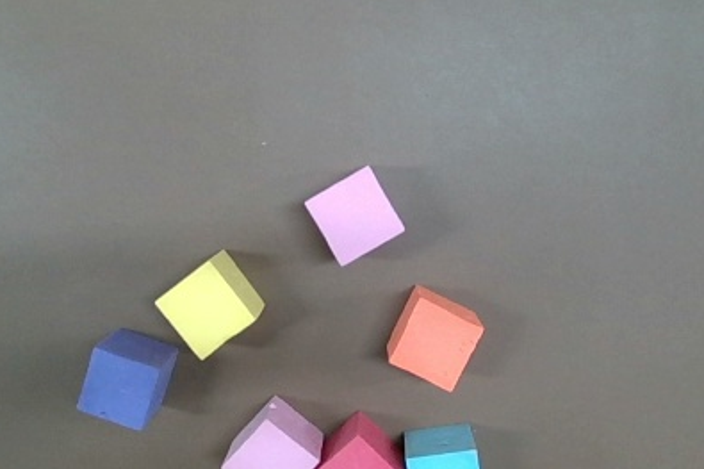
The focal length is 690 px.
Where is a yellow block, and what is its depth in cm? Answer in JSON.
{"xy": [212, 304], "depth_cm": 56.0}
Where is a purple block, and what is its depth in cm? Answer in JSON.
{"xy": [355, 216], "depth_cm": 54.5}
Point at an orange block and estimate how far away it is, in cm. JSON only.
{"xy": [435, 336], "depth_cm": 56.4}
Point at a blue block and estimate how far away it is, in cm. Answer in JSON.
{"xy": [130, 362], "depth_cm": 57.6}
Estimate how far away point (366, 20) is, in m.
0.575
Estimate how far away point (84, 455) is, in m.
0.652
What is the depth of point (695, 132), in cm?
58.8
